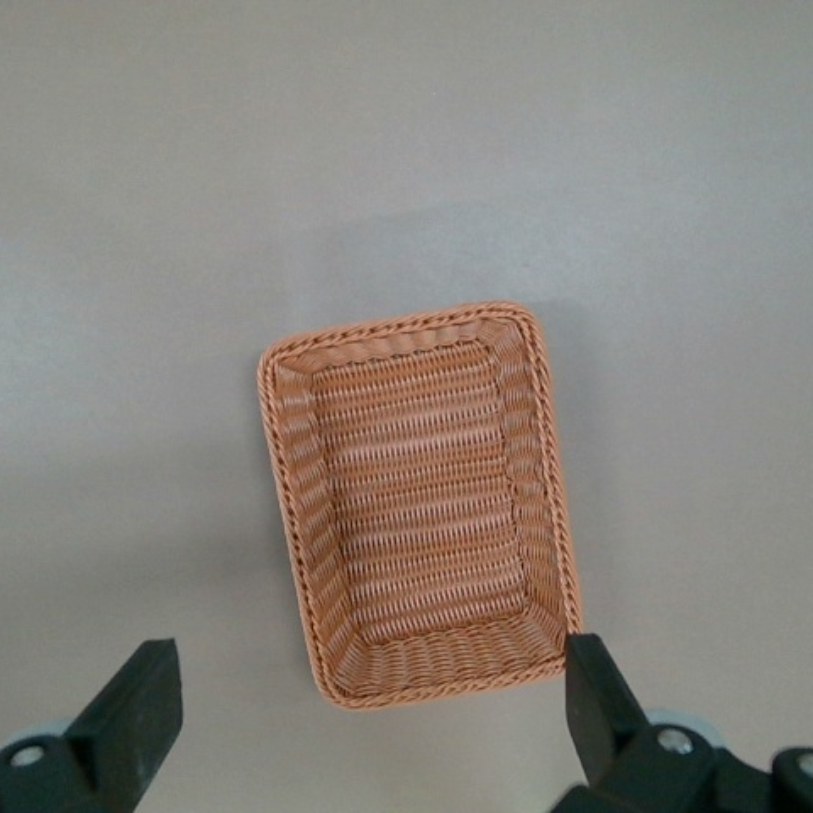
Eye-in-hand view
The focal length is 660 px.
Edge to edge, the basket spans 240 millimetres.
Measured from the camera, the basket is 620 millimetres away.
At its longest, the basket measures roughly 338 millimetres.
